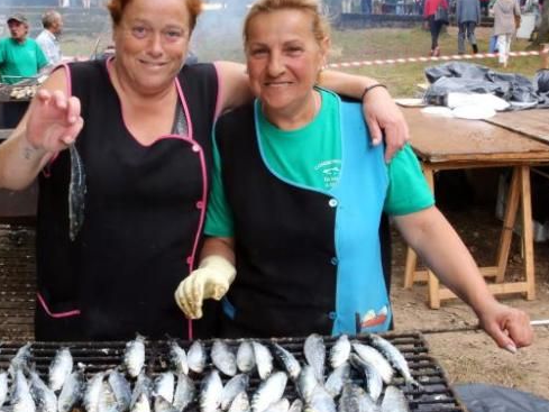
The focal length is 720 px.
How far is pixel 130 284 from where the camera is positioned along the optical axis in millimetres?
2525

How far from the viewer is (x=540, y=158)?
5853 millimetres

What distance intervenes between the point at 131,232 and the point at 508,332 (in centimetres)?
132

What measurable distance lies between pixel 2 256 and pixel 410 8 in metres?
31.4

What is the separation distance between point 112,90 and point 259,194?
2.05ft

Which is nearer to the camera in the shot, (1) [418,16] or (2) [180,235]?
(2) [180,235]

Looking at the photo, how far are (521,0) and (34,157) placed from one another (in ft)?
109

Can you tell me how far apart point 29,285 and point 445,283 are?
4.14 metres

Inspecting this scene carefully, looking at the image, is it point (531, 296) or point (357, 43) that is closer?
point (531, 296)

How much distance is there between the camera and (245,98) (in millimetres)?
2699

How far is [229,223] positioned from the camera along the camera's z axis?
2.60 m

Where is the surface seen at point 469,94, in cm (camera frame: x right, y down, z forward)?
(196, -113, 766)

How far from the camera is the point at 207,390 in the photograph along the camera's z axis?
7.47ft

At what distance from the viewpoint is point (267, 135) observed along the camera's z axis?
8.23 ft

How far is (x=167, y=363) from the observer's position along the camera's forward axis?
247 centimetres

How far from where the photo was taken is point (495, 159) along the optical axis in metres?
5.78

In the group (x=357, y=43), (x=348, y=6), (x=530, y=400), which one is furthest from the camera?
(x=348, y=6)

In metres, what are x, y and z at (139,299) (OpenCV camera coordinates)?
(-0.49, 0.34, 2.55)

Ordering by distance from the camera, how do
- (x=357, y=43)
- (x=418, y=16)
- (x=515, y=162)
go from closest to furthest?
(x=515, y=162)
(x=357, y=43)
(x=418, y=16)

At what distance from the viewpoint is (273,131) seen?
251cm

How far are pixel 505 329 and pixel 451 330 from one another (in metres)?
0.21

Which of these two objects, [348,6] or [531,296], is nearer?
[531,296]

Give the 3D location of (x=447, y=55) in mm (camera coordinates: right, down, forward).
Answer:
(4619, -4075, 20354)
